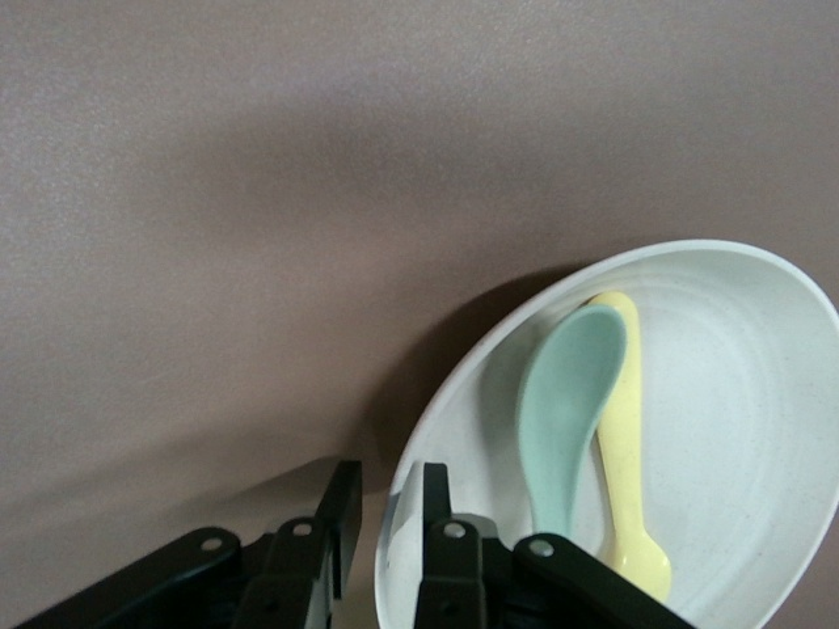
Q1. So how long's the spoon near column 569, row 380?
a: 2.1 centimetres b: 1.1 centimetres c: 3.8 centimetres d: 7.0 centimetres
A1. d

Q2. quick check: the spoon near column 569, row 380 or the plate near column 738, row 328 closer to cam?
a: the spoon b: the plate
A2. a

